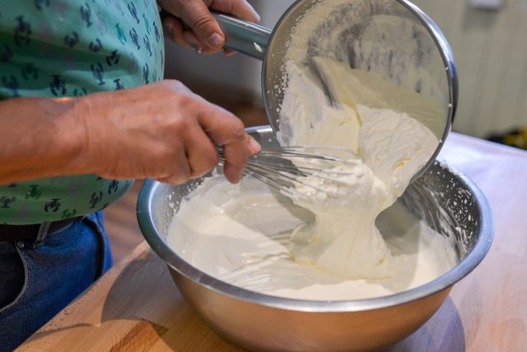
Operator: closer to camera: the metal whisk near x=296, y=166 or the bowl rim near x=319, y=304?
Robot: The bowl rim is closer to the camera.
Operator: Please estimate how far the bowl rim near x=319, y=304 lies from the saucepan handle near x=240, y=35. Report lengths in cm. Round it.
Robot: roughly 32cm
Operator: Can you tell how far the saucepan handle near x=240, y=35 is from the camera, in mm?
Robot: The camera is 873mm from the saucepan handle near x=240, y=35.
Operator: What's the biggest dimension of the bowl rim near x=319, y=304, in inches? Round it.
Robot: Roughly 10in at its longest.
